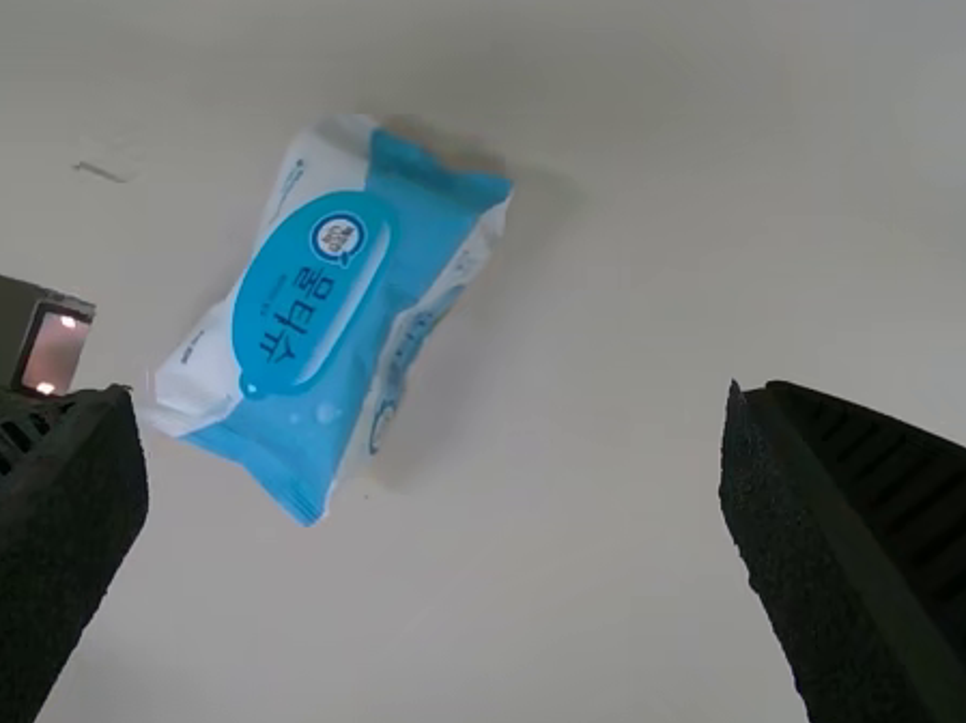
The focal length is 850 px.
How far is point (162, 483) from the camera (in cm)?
35.1
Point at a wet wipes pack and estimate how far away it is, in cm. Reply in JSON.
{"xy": [285, 381], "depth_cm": 29.6}
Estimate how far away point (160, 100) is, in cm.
37.7
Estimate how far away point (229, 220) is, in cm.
36.6
